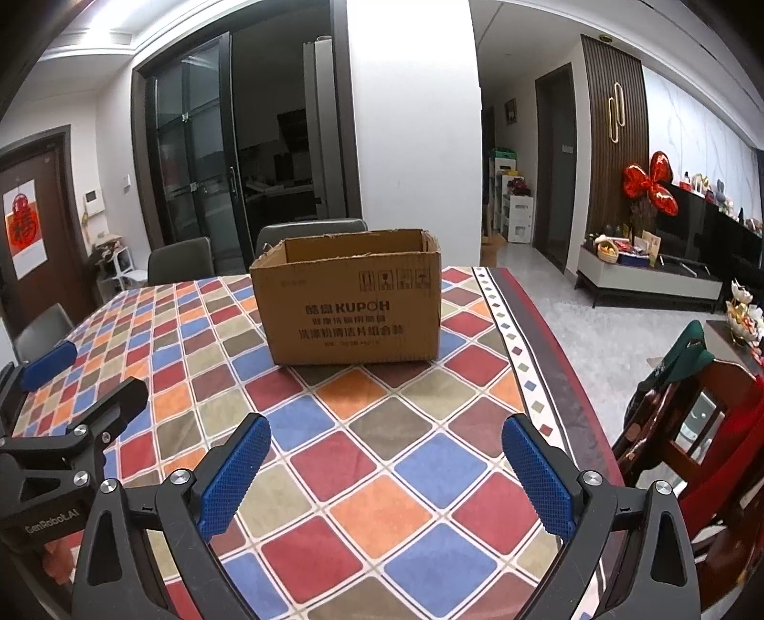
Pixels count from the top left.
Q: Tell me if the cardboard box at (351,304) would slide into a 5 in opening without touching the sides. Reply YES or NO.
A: NO
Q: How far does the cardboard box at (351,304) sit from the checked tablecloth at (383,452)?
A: 6.8 in
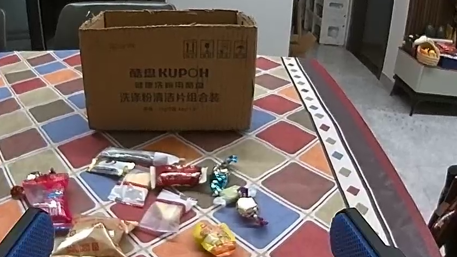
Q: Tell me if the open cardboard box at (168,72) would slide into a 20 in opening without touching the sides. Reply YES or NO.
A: YES
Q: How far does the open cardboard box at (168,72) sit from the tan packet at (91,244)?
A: 9.6 in
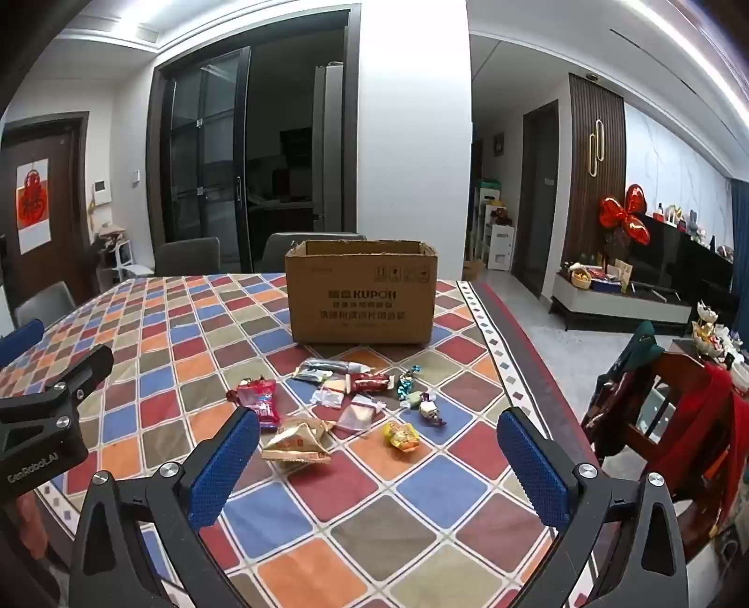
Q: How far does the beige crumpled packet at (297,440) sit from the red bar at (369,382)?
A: 5.3 in
